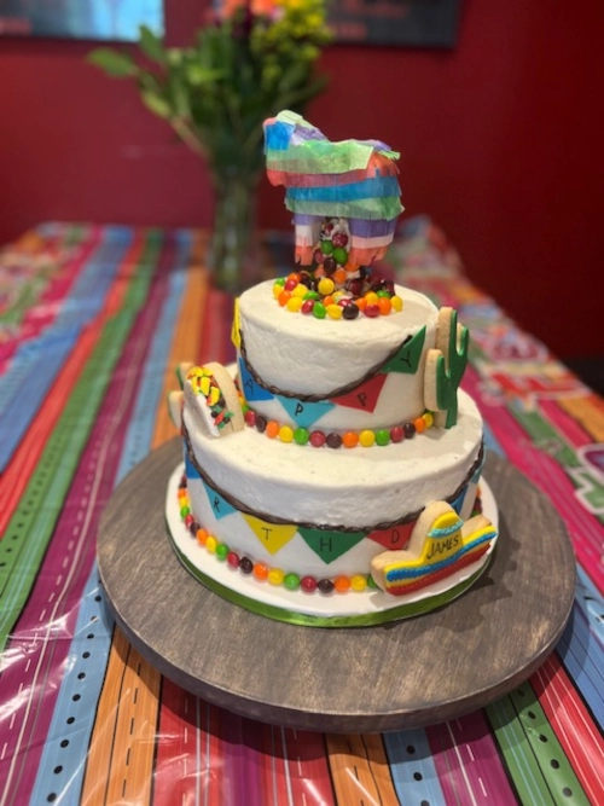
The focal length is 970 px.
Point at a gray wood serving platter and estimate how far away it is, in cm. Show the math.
Pixel: (341, 656)
Opposite edges: (112, 609), (558, 631)
Apparent size = sqrt((558 - 112)**2 + (631 - 609)**2) = 447 px
Physical size ~ 34.2 cm
Distance from the camera = focal length * physical size / apparent size = 970 * 34.2 / 447 = 74.2 cm
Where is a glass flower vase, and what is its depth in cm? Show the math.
Pixel: (234, 228)
Opposite edges: (233, 294), (236, 167)
Apparent size = sqrt((236 - 233)**2 + (294 - 167)**2) = 127 px
Physical size ~ 20.3 cm
Distance from the camera = focal length * physical size / apparent size = 970 * 20.3 / 127 = 155.0 cm
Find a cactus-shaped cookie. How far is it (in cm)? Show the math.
Pixel: (446, 367)
Opposite edges: (440, 425), (452, 308)
Apparent size = sqrt((452 - 440)**2 + (425 - 308)**2) = 118 px
Physical size ~ 9.6 cm
Distance from the camera = focal length * physical size / apparent size = 970 * 9.6 / 118 = 78.9 cm
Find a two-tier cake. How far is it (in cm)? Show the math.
Pixel: (334, 417)
Opposite edges: (334, 145), (334, 624)
Apparent size = 624 - 145 = 479 px
Physical size ~ 38.2 cm
Distance from the camera = focal length * physical size / apparent size = 970 * 38.2 / 479 = 77.4 cm
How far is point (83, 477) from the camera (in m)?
1.032
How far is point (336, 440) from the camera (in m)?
0.772
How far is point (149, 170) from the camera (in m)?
1.834
